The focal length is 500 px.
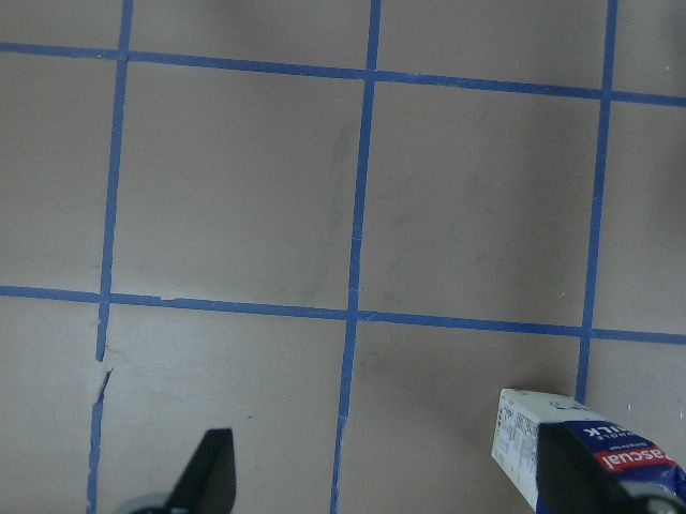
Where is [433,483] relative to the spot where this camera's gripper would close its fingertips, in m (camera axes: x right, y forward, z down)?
(0.075, 0.344, 0.174)

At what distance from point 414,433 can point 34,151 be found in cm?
46.9

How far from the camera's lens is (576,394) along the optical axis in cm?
50.4

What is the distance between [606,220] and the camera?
0.498 m

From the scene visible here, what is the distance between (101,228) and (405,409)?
35.2 centimetres

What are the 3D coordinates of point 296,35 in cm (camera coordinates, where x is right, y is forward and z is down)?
(-5.2, 48.5, -21.4)

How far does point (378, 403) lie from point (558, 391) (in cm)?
18.4

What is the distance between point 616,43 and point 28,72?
58.2cm

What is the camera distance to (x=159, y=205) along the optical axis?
488mm

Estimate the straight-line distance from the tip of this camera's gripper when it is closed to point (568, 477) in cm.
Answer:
5.7

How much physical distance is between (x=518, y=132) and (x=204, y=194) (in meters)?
0.318

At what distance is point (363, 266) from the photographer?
49.5cm

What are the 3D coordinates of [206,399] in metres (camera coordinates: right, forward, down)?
(-0.143, 0.495, 0.146)

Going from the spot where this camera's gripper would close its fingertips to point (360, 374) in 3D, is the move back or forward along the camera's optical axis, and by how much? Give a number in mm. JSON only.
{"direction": "forward", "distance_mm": 338}

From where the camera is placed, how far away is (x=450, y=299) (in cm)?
49.8

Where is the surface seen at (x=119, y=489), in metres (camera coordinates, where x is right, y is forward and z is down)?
(-0.231, 0.497, 0.238)

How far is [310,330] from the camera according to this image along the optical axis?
495 millimetres

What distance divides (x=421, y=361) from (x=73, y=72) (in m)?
0.446

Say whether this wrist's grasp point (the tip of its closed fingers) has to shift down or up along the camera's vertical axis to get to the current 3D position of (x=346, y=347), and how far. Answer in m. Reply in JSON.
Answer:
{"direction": "down", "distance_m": 0.034}

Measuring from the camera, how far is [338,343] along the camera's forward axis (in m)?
0.496

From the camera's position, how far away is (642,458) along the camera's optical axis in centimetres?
33.5

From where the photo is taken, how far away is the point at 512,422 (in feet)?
1.515
